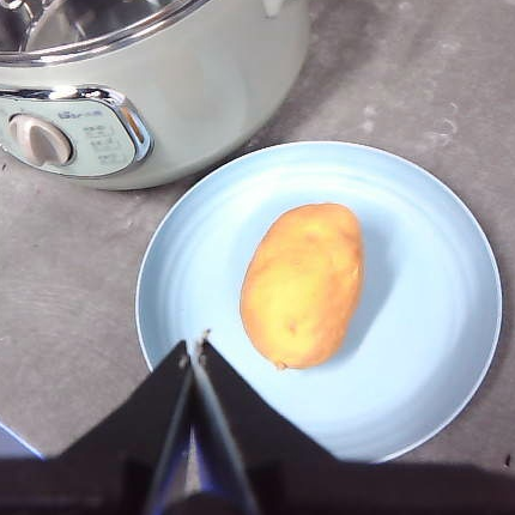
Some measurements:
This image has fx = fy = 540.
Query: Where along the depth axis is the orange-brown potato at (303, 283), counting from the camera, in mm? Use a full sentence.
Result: The orange-brown potato at (303, 283) sits 269 millimeters from the camera.
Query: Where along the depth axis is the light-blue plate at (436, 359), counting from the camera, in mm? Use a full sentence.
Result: The light-blue plate at (436, 359) sits 289 millimeters from the camera.
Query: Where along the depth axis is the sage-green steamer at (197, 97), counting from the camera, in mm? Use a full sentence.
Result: The sage-green steamer at (197, 97) sits 314 millimeters from the camera.
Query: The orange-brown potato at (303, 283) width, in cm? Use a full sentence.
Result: The physical width of the orange-brown potato at (303, 283) comes out to 6.0 centimeters.
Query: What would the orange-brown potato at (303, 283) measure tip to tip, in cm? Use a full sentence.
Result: Judging from the image, the orange-brown potato at (303, 283) is about 8.8 centimeters long.
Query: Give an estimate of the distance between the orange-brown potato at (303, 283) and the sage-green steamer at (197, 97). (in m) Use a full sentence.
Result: The vector from the orange-brown potato at (303, 283) to the sage-green steamer at (197, 97) has a length of 0.126 meters.
